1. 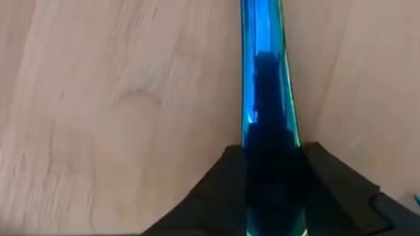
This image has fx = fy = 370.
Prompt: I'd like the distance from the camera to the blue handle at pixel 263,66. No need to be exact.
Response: 10 centimeters or so.

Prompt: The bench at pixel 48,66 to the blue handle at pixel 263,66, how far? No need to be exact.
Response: Around 6 centimeters, point to point.

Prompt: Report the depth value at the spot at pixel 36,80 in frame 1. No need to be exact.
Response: The spot at pixel 36,80 in frame 1 sits about 11 centimeters away.

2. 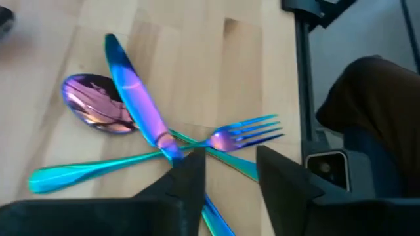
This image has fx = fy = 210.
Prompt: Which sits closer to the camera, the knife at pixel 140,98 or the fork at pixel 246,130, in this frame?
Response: It looks like the knife is nearer.

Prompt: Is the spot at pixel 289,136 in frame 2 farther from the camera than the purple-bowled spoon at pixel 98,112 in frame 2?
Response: yes

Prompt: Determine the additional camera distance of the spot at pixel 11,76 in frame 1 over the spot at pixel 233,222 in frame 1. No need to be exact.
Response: About 4 centimeters.

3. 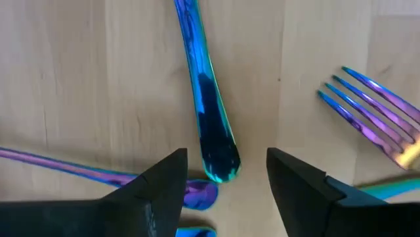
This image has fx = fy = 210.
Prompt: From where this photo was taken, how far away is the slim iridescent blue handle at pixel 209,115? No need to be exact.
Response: Approximately 11 centimeters.

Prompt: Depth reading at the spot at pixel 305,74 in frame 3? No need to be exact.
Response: About 11 centimeters from the camera.

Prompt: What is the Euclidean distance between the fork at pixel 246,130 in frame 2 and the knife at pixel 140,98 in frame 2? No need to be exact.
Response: About 10 centimeters, straight-line.

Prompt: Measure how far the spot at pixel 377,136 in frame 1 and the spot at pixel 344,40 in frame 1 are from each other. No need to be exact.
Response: 3 centimeters

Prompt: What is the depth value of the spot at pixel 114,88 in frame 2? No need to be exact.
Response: It's about 18 centimeters away.

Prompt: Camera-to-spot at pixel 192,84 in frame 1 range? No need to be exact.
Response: Looks like 10 centimeters.

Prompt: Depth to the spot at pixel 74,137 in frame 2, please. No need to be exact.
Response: Approximately 17 centimeters.

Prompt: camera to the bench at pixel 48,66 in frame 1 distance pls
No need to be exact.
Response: The depth is 11 centimeters.

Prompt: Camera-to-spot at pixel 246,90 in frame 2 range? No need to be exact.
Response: About 22 centimeters.

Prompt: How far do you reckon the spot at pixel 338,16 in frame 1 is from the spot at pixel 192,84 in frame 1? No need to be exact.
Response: Looks like 4 centimeters.

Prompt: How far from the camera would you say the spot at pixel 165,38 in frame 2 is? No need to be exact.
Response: It's about 22 centimeters away.

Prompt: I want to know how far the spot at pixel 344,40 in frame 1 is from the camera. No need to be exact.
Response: 9 centimeters, roughly.

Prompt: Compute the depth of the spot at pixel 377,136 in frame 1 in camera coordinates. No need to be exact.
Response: Looks like 10 centimeters.

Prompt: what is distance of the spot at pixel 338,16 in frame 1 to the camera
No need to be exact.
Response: About 9 centimeters.

